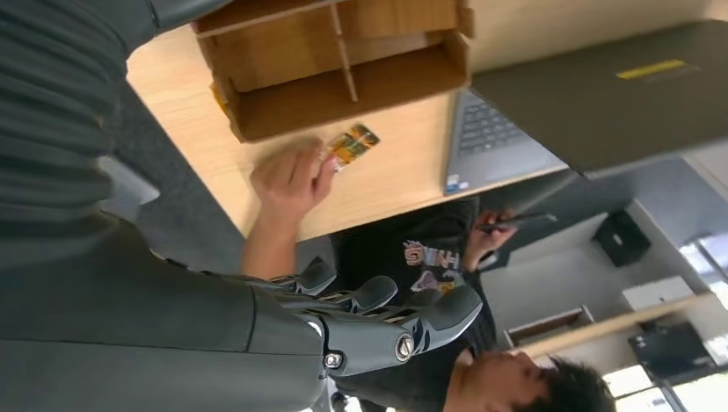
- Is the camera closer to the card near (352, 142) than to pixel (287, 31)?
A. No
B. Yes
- A
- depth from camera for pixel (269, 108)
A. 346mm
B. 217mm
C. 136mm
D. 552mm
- A
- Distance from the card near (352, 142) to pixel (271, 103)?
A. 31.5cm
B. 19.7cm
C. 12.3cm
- B
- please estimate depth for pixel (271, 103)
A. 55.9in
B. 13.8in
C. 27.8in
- B
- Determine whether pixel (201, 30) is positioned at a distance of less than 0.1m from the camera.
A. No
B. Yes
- A
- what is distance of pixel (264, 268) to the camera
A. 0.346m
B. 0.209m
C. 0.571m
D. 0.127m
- C
